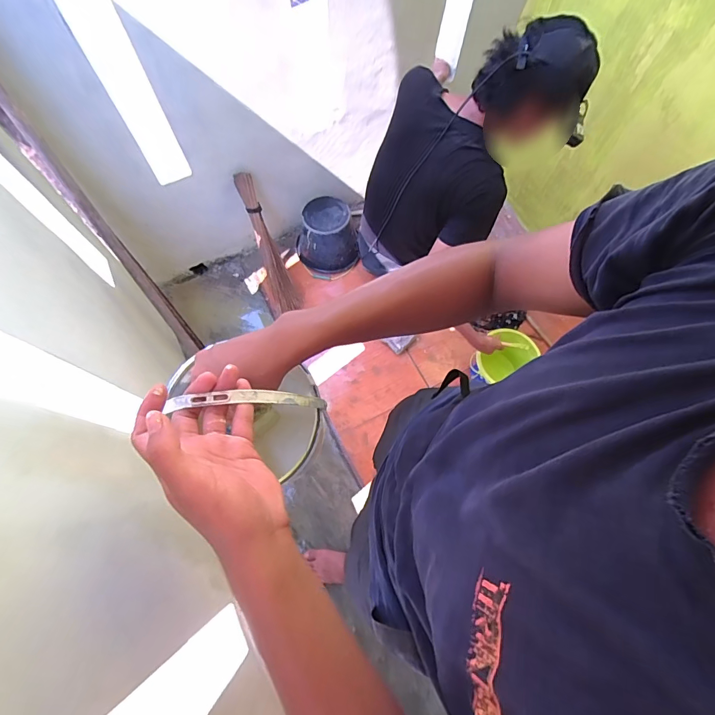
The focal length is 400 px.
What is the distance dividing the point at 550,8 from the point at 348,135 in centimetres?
79.5

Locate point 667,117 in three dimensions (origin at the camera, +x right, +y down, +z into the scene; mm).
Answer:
(834, -645, 1073)

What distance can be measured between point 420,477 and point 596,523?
0.700 ft

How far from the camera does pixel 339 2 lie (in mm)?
1042

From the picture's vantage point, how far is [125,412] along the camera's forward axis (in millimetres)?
812

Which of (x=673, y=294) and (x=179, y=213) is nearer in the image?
(x=673, y=294)

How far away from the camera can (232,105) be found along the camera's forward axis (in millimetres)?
1120

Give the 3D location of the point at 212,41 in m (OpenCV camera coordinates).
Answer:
(-0.371, -0.807, 1.017)

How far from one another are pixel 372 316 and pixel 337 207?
126.7 centimetres

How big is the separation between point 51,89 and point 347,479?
132.9cm

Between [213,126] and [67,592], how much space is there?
1.162m

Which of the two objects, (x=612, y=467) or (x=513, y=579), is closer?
(x=612, y=467)

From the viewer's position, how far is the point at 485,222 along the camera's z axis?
102.2 centimetres

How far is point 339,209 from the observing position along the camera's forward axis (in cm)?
155.4

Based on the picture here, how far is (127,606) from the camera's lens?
0.549 metres

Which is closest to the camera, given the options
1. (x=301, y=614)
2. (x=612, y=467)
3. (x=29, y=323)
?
(x=612, y=467)

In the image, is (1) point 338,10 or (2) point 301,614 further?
(1) point 338,10

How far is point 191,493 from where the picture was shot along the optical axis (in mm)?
258

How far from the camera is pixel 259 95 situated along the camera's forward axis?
1.191m

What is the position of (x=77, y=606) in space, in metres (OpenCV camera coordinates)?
(-0.344, 0.306, 0.490)

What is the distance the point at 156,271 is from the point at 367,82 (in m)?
1.018

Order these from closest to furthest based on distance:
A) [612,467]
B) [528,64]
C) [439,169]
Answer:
[612,467]
[528,64]
[439,169]

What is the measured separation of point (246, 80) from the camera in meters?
1.142
